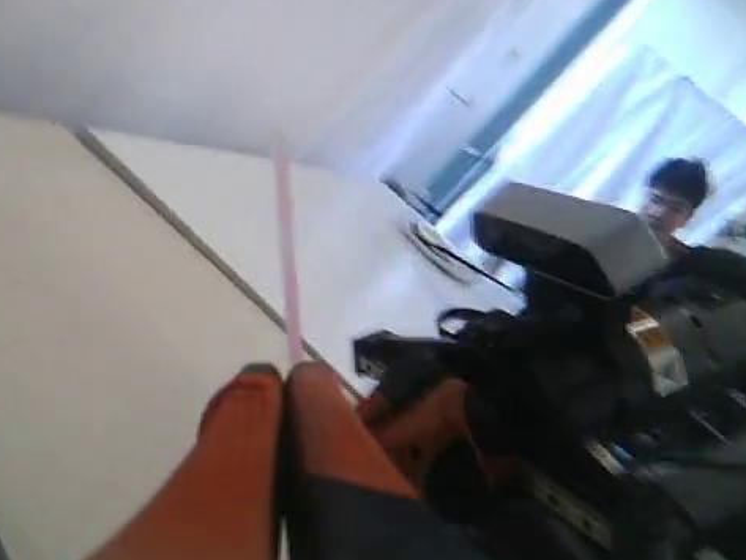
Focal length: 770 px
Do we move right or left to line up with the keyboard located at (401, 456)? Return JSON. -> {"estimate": null}
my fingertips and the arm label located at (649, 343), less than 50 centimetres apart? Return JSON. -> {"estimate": true}
